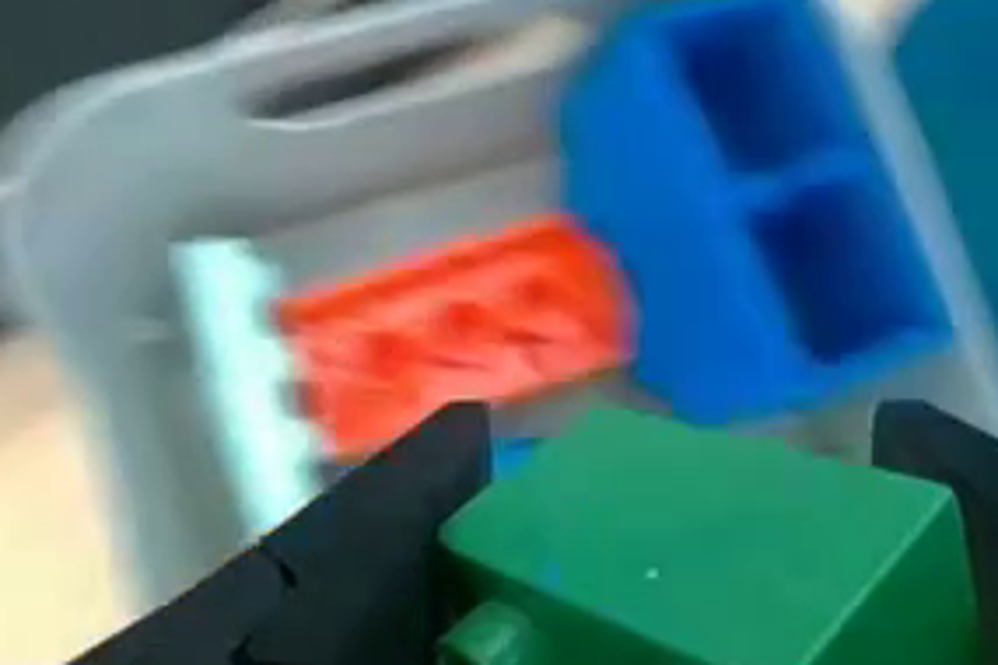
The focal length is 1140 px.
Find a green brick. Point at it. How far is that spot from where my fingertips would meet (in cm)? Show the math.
Where the fingertips would meet: at (674, 437), depth ≈ 11.0 cm
Green brick: at (712, 575), depth ≈ 7.4 cm
Ahead = object depth − fingertip depth = 7.4 − 11.0 = -3.6 cm
Right of the fingertips ≈ -0.1 cm
Down from the fingertips ≈ 0.3 cm
Total distance = √(ahead² + right² + down²) = √((-3.6)² + (-0.1)² + 0.3²) = 3.6 cm
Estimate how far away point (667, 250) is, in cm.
19.5
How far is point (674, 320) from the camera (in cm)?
19.9
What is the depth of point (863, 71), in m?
0.183
